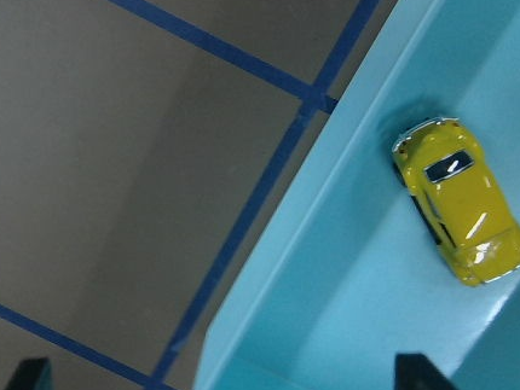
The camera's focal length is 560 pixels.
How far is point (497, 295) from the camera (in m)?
0.366
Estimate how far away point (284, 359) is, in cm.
39.5
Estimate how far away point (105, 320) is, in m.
0.408
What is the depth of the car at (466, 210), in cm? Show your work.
Physical size ≈ 10.2 cm
Edges: (420, 123), (501, 275)
Size in pixels = √((501 − 420)² + (275 − 123)²) = 172 px
Depth = focal length × physical size / size in pixels = 560 × 10.2 / 172 = 33.2 cm
